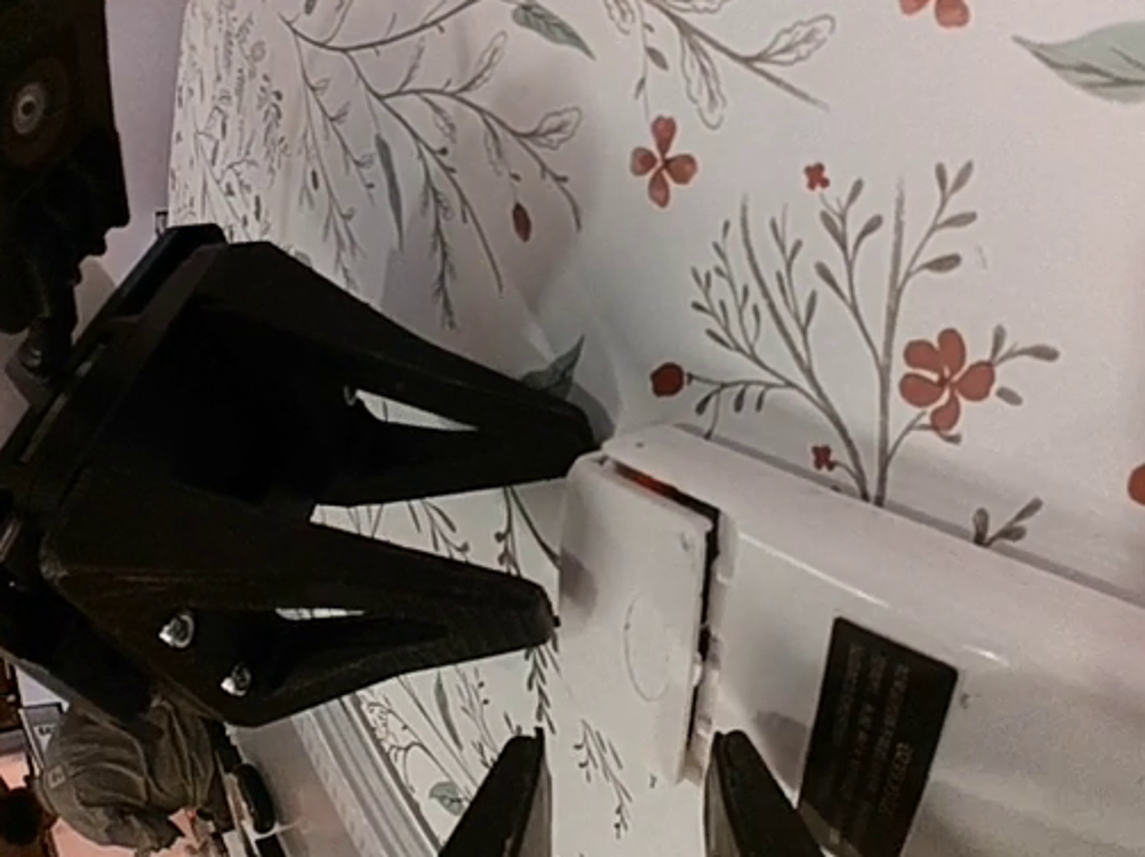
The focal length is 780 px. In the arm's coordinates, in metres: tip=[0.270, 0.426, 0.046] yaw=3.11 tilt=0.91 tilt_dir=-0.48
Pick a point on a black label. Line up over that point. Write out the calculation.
Black label: pixel (888, 694)
Where the gripper would land: (712, 720)
Offset right in the picture ≈ 0.029 m
Offset up in the picture ≈ 0.015 m
Picture right, in the arm's axes = (cos(yaw), sin(yaw)) = (cos(3.11), sin(3.11)) = (-1.000, 0.032)
Picture up, in the arm's axes = (-sin(yaw), cos(yaw)) = (-0.032, -1.000)
Move = offset right × picture right + offset up × picture up = 0.029 × (-1.000, 0.032) + 0.015 × (-0.032, -1.000) = (-0.029, -0.014) m
Target = tip + move = (0.270, 0.426) + (-0.029, -0.014) = (0.241, 0.412) m
Length of the move = √((-0.029)² + (-0.014)²) = 0.032 m
Already lined up (within 0.02 m)? 0.032 ≥ 0.02, so no
